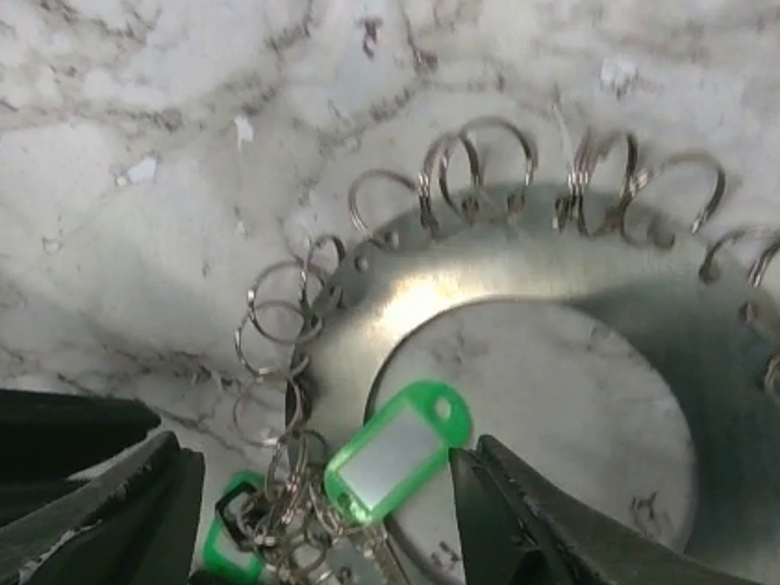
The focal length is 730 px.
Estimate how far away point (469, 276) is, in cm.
18.1
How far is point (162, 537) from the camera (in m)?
0.12
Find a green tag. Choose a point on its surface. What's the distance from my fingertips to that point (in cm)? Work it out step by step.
Where the fingertips would meet: at (327, 454), depth ~ 14.9 cm
Green tag: at (397, 450), depth ~ 20.1 cm
Ahead = object depth - fingertip depth = 20.1 - 14.9 = 5.2 cm
Right of the fingertips ~ 1.7 cm
Down from the fingertips ~ 0.6 cm
Total distance = sqrt(ahead**2 + right**2 + down**2) = sqrt(5.2**2 + 1.7**2 + 0.6**2) = 5.5 cm
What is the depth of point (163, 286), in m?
0.23
